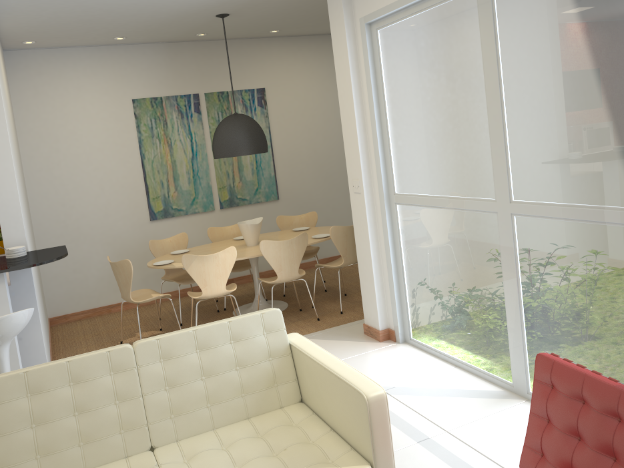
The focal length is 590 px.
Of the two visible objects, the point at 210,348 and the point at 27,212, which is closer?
the point at 210,348

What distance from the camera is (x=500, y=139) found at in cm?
360

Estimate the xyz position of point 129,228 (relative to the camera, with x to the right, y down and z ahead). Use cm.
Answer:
(-224, -7, 720)

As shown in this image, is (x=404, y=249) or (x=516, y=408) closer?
(x=516, y=408)

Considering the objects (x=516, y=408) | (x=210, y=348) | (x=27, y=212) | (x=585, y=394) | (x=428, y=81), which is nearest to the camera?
(x=585, y=394)

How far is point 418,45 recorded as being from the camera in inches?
164

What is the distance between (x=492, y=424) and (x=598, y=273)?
110 cm

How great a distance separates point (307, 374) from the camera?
9.95 feet

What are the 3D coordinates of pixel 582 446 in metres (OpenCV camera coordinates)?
(1.00, 0.78, 2.26)

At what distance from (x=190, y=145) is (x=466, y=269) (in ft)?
14.3

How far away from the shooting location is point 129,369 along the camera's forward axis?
9.41 feet

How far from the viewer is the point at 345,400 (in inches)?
105

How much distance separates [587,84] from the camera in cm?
299

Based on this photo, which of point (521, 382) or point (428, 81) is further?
point (428, 81)

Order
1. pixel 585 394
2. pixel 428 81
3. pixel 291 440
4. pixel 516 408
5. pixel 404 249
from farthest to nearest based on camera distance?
pixel 404 249, pixel 428 81, pixel 516 408, pixel 291 440, pixel 585 394

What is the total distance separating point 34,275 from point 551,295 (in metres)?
3.94

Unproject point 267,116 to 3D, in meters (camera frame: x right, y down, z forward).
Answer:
(-0.60, -1.57, 7.78)

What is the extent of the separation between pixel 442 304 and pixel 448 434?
1.17m

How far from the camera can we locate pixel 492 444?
3.38m

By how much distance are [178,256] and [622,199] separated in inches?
177

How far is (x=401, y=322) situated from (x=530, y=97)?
2329mm

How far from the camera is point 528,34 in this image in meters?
3.26

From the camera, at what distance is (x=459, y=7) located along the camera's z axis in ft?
12.2
